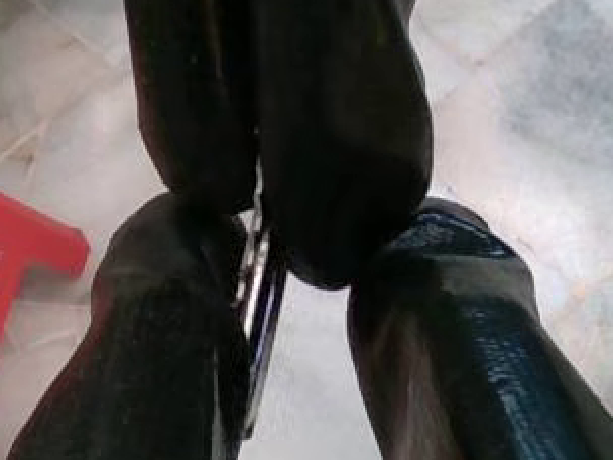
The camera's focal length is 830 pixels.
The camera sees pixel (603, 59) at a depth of 0.826 meters.
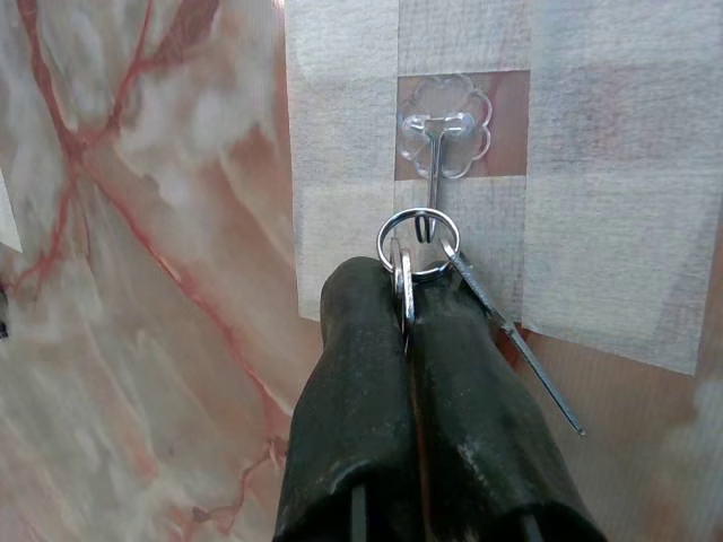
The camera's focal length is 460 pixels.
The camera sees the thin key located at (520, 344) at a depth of 0.104 meters.
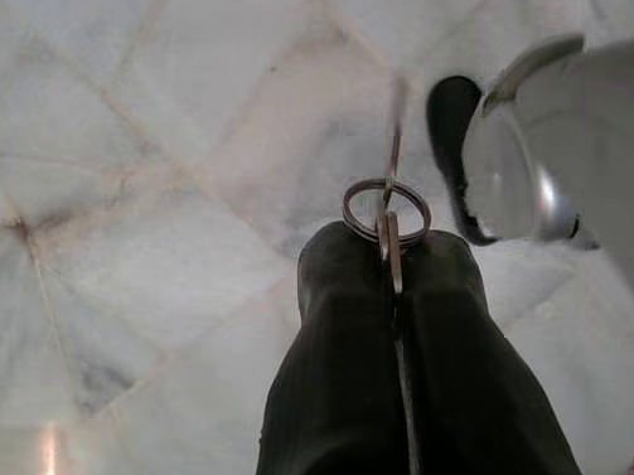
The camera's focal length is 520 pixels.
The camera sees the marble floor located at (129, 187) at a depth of 0.629 meters.
